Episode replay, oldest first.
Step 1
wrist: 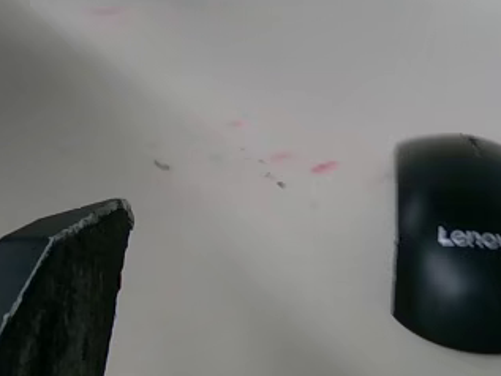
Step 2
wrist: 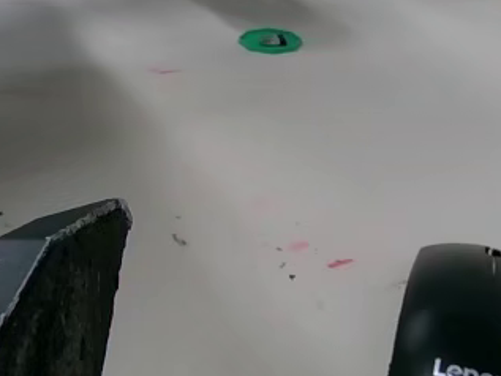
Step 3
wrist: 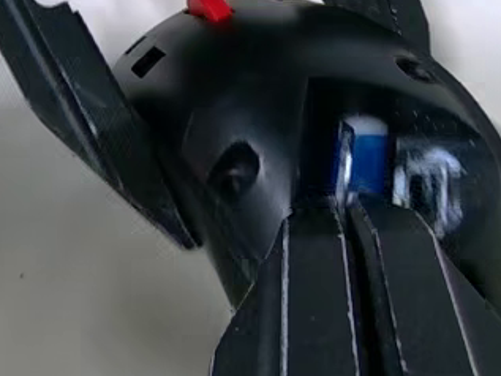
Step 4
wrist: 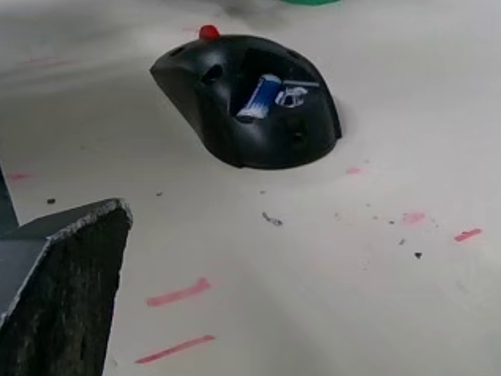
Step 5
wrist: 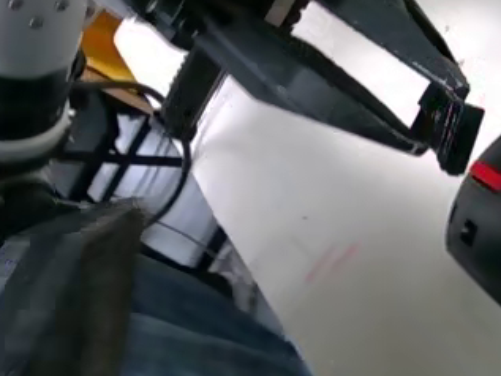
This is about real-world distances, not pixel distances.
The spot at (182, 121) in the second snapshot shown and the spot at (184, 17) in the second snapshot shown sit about 18.6 cm from each other.
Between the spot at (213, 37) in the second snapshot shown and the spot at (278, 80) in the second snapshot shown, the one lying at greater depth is the spot at (213, 37) in the second snapshot shown.
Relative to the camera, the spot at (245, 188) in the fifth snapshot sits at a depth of 35.3 cm.
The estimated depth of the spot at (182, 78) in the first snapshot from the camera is 33.2 cm.
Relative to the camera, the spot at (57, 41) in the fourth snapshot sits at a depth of 37.2 cm.
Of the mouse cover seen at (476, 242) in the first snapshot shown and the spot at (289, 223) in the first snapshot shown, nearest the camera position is the mouse cover seen at (476, 242) in the first snapshot shown.
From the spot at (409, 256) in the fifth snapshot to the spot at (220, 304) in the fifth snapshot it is 65.7 cm.
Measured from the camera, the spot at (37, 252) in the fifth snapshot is 7.6 cm away.
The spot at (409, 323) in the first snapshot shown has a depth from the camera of 19.1 cm.
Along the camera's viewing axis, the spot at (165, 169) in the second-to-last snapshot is 26.3 cm out.
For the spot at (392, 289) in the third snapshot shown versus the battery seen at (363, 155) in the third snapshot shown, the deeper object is the battery seen at (363, 155) in the third snapshot shown.
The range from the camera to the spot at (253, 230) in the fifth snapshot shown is 33.1 cm.
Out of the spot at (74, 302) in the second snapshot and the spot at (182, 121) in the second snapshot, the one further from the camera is the spot at (182, 121) in the second snapshot.
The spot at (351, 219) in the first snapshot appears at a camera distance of 23.6 cm.
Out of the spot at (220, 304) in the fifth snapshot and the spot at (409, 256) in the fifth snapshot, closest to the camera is the spot at (409, 256) in the fifth snapshot.
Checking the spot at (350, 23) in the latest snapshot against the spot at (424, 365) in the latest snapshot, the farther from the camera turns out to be the spot at (424, 365) in the latest snapshot.
